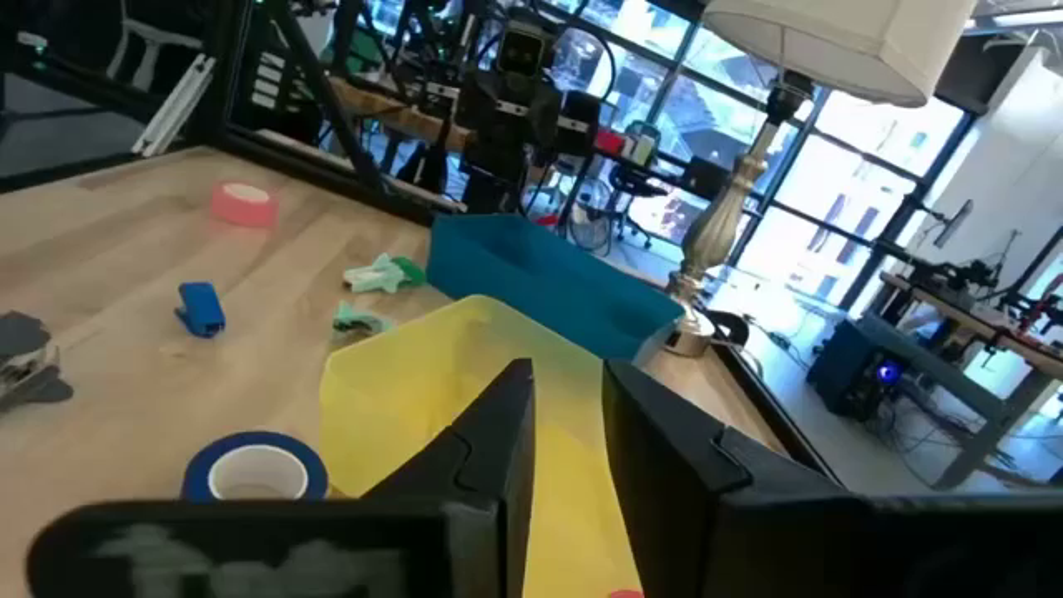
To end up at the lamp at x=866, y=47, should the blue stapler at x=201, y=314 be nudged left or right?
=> Right
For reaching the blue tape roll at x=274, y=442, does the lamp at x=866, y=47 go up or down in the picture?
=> Down
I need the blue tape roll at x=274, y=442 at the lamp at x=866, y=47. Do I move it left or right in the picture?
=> Right
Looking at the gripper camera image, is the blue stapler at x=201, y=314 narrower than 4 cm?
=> Yes
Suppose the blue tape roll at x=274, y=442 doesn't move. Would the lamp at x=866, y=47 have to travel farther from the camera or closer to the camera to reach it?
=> Closer
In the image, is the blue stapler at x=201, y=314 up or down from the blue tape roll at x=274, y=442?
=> Up
